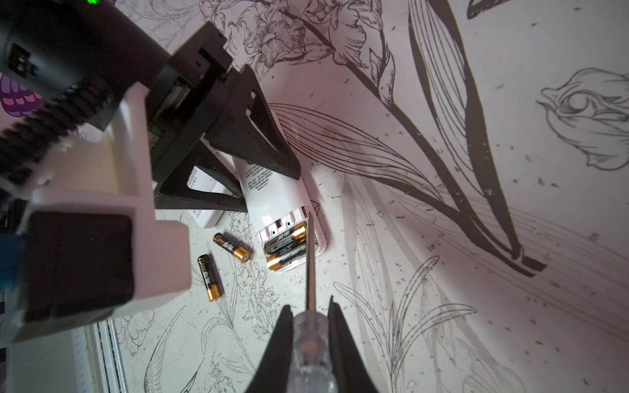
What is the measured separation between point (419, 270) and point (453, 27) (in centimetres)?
14.7

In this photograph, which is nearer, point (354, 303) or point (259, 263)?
point (354, 303)

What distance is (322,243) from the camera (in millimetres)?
170

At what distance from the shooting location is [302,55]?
19.8 centimetres

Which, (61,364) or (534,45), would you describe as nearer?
(534,45)

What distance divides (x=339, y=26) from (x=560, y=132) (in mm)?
159

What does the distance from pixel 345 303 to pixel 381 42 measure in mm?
181

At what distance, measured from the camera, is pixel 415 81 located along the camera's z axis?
0.15m

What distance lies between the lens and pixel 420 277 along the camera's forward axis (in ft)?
0.46

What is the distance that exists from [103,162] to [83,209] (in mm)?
34

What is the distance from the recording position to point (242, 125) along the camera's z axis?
12.0 cm

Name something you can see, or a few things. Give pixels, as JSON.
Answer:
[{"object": "clear-handled screwdriver", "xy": [311, 340]}]

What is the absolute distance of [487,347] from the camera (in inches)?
4.75

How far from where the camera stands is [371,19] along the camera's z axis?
169mm

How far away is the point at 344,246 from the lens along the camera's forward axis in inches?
6.44

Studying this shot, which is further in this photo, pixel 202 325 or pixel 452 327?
pixel 202 325

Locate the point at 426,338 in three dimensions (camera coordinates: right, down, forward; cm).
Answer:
(7.1, 8.4, 13.4)

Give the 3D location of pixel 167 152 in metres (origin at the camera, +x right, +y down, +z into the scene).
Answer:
(-0.077, -0.020, 0.122)
